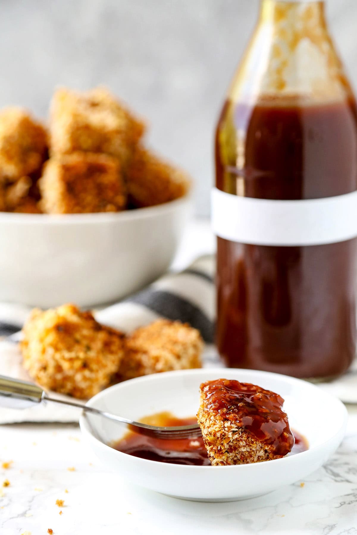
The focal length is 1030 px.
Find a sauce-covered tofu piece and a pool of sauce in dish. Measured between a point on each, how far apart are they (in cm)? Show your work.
Sauce-covered tofu piece: pixel (242, 422), depth: about 41.9 cm
Pool of sauce in dish: pixel (178, 446), depth: about 45.5 cm
Offset across the image: about 3.1 cm
Depth offset = 45.5 - 41.9 = 3.6 cm
Distance = sqrt(offset across the image^2 + depth offset^2) = sqrt(3.1^2 + 3.6^2) = 4.8 cm
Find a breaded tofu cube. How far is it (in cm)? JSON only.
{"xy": [70, 350], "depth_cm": 51.3}
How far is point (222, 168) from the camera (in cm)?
54.3
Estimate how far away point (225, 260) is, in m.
0.557
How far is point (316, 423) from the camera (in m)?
0.460
